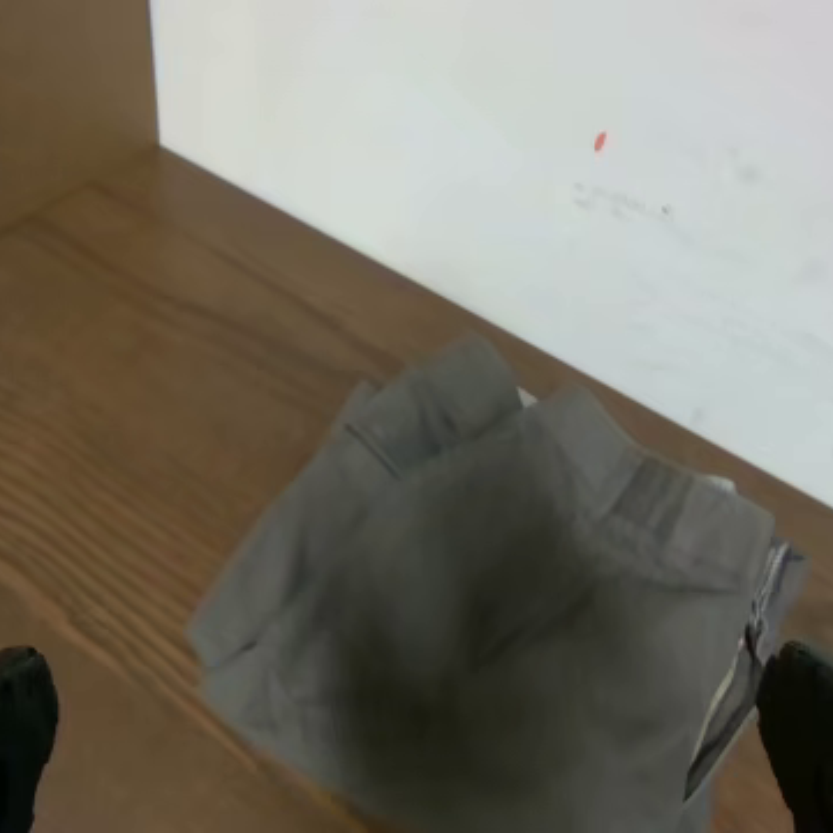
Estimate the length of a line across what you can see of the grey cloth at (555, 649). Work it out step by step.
Physical size ~ 25.3 cm
Edges: (287, 488), (723, 750)
Size in the image = sqrt((723 - 287)**2 + (750 - 488)**2) = 509 px
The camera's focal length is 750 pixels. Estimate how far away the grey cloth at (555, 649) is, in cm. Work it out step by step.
Depth = focal length * physical size / size in the image = 750 * 25.3 / 509 = 37.3 cm
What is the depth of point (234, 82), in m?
0.570
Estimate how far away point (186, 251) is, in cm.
57.4
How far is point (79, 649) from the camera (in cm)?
37.6
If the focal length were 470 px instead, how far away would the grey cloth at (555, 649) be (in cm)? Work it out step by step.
Depth = focal length * physical size / size in the image = 470 * 25.3 / 509 = 23.4 cm
